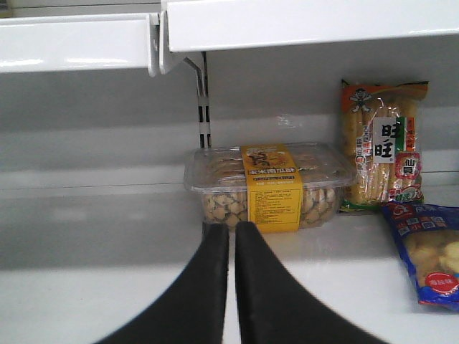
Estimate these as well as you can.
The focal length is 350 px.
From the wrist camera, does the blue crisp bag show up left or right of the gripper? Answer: right
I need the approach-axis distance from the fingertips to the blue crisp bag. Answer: 28 cm
